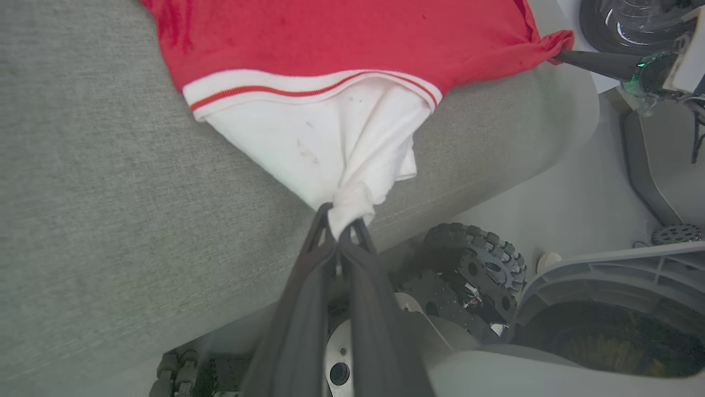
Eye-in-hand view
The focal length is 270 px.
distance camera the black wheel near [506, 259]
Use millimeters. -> around 520 mm
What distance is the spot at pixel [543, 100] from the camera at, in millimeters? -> around 349 mm
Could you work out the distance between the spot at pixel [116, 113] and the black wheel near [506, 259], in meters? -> around 0.596 m
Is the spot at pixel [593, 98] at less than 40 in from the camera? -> yes
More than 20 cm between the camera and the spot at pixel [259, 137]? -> no
